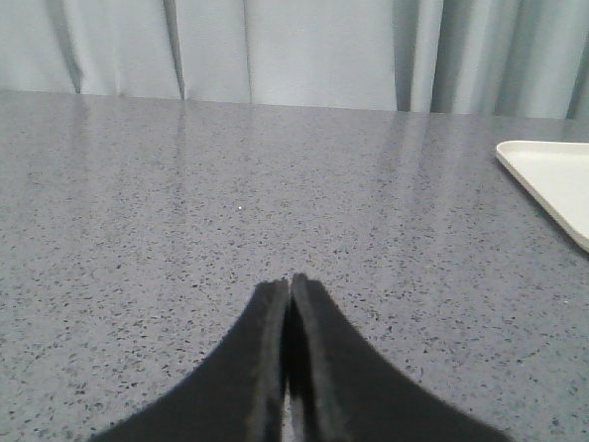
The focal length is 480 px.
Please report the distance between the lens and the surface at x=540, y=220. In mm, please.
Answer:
Maybe 349 mm.
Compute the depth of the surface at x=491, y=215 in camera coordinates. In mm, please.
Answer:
355 mm from the camera.
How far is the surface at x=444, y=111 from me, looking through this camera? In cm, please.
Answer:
Close to 65.6 cm.
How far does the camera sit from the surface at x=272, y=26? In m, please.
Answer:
0.587 m, roughly.
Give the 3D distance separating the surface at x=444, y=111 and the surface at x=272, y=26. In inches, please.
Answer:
Estimated: 10.1 in.
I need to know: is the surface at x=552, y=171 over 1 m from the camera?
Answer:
No.
